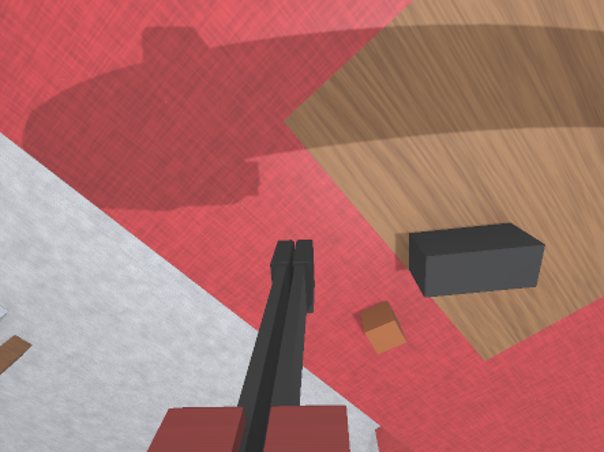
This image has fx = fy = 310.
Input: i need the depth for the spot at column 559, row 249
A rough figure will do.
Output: I'd estimate 0.28 m.
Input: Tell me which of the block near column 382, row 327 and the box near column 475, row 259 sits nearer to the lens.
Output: Looks like the box.
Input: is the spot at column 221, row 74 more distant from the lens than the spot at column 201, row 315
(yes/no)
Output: No
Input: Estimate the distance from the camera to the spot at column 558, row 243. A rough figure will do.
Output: Looks like 0.28 m.
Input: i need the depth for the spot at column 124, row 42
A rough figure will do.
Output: Depth: 0.23 m.
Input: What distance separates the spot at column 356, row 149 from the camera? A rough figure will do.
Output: It's roughly 0.26 m from the lens.
